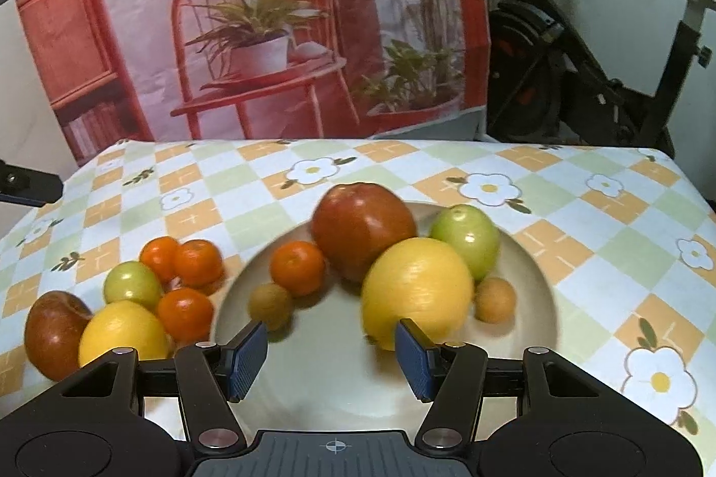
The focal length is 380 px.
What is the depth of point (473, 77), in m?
1.095
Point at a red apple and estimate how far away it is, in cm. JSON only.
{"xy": [362, 224], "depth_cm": 22.2}
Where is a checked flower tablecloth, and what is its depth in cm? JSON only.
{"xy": [578, 208], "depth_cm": 27.8}
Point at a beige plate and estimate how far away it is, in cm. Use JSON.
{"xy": [527, 269], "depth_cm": 20.8}
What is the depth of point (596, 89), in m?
0.672
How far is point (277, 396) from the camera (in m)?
0.195
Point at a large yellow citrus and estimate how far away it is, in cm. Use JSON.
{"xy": [418, 290], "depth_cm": 17.5}
